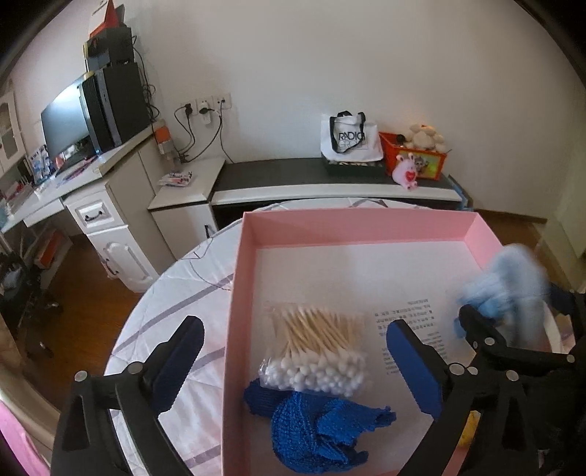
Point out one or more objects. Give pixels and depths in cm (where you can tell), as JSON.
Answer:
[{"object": "pink plush", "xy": [405, 173], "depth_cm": 99.8}, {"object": "white tote bag", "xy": [347, 140], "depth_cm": 101.0}, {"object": "round table", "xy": [175, 303]}, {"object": "low bench", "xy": [329, 182], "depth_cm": 107.2}, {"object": "pink box", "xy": [359, 224]}, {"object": "monitor", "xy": [65, 120]}]

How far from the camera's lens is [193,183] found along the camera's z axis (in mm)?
1111

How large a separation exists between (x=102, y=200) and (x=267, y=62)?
0.971 m

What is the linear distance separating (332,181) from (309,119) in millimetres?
357

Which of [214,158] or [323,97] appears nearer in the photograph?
[323,97]

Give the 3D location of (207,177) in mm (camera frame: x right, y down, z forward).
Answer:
(-471, -421, 1142)

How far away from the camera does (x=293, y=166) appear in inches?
46.81

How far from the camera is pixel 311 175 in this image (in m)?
1.126

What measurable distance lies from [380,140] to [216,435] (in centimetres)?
131.9

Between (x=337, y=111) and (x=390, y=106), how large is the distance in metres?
0.289

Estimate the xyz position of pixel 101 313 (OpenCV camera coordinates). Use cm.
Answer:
(-138.2, 41.3, 118.5)

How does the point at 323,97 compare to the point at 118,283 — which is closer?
the point at 323,97

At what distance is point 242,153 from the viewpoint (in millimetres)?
1180

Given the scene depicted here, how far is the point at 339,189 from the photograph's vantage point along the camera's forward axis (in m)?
1.033

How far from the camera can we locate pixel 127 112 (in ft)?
2.410

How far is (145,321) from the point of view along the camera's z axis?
0.975 ft

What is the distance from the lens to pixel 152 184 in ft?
3.302

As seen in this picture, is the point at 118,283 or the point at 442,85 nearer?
the point at 442,85
